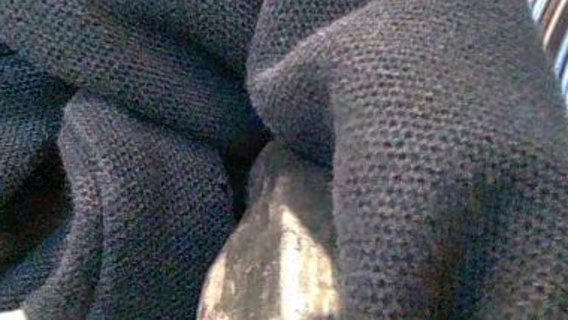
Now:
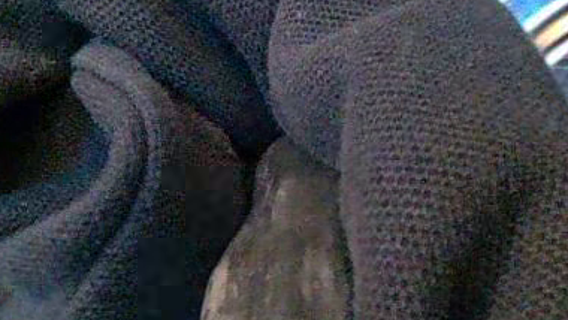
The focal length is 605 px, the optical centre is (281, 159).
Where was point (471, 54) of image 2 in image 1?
moved
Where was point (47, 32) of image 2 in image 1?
moved
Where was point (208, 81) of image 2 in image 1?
moved
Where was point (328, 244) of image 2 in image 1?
moved
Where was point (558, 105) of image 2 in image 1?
on the gripper
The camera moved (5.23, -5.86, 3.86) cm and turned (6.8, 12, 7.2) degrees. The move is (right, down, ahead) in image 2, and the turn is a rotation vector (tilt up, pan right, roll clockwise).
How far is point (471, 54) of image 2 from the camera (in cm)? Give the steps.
Same point in image 1: it moved, so can't triangulate
Estimated depth: about 6.0 cm
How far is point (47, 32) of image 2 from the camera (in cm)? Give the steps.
Same point in image 1: it moved, so can't triangulate
Estimated depth: about 7.7 cm
